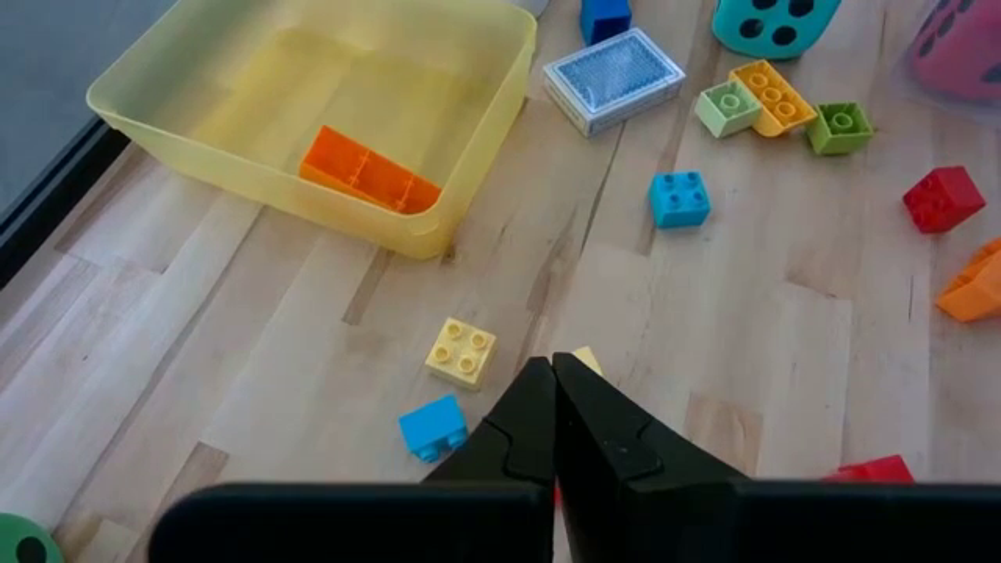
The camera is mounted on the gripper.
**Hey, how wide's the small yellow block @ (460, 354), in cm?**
3.2 cm

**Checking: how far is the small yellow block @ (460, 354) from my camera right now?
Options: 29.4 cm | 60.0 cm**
29.4 cm

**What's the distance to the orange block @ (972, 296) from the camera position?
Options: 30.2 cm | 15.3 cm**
30.2 cm

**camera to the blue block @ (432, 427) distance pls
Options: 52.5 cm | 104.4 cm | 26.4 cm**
26.4 cm

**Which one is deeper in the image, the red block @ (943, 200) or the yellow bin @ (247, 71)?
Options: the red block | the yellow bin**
the yellow bin

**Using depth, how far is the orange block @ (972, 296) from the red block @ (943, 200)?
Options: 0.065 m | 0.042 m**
0.065 m

